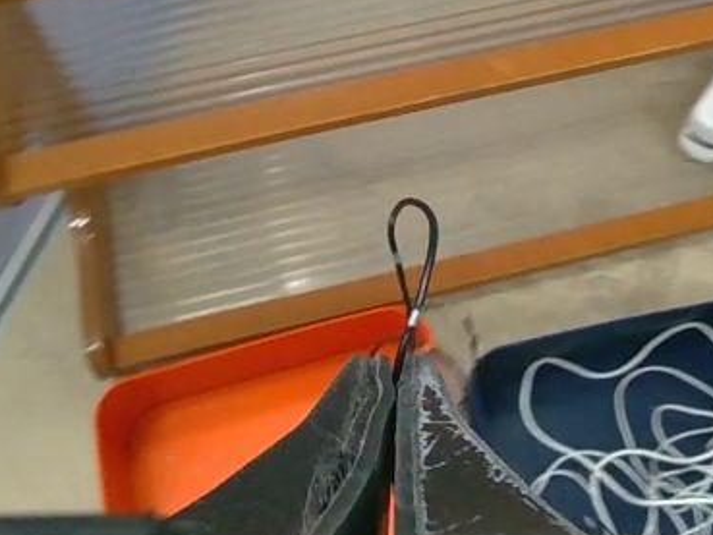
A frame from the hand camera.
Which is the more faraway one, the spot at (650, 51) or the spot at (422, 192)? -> the spot at (422, 192)
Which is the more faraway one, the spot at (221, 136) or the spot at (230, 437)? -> the spot at (230, 437)
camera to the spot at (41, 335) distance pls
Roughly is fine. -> ~54 cm
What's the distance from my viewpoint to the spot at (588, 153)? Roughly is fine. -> ~55 cm
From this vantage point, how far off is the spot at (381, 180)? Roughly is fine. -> ~56 cm
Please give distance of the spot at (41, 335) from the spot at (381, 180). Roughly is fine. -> ~23 cm
